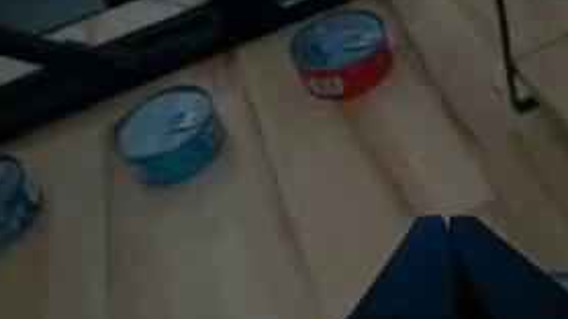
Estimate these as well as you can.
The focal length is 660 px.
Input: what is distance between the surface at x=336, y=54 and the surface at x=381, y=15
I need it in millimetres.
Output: 104 millimetres
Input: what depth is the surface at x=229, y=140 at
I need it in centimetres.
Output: 57.3 centimetres
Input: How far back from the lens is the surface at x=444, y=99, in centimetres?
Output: 51.8 centimetres
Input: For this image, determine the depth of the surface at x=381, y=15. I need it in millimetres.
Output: 634 millimetres
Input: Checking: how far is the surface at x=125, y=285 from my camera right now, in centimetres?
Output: 49.2 centimetres
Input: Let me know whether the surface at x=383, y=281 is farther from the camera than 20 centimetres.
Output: No
